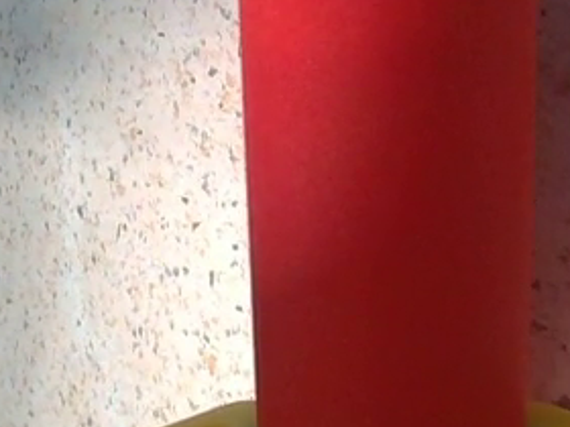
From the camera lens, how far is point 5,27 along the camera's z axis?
0.290 meters

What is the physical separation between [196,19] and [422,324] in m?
0.152

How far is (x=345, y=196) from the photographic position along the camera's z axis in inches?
2.35

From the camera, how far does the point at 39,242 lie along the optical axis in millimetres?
296

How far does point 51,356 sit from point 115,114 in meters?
0.109

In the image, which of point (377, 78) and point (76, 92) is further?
point (76, 92)

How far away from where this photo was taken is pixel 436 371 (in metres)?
0.062

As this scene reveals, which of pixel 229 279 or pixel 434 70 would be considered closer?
pixel 434 70

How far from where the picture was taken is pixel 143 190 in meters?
0.233

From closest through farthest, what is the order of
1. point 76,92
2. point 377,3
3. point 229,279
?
1. point 377,3
2. point 229,279
3. point 76,92

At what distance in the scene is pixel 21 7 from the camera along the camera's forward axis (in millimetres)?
277

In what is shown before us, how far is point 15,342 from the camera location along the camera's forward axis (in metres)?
0.332

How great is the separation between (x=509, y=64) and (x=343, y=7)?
1.3 cm

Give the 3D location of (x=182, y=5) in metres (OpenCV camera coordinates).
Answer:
(-0.026, -0.053, 0.202)

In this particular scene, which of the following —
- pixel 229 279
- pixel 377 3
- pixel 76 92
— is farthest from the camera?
pixel 76 92

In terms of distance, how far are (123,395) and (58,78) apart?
0.340 ft

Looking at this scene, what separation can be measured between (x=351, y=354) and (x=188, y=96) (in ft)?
0.504

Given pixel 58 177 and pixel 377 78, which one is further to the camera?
pixel 58 177

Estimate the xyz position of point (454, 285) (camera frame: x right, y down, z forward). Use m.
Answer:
(0.013, 0.005, 0.060)

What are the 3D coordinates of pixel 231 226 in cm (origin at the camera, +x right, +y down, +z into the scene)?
(-1.3, 0.3, 20.3)

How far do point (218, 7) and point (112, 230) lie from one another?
90 mm

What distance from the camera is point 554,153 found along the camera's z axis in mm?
127

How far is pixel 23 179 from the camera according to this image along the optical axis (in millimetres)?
299
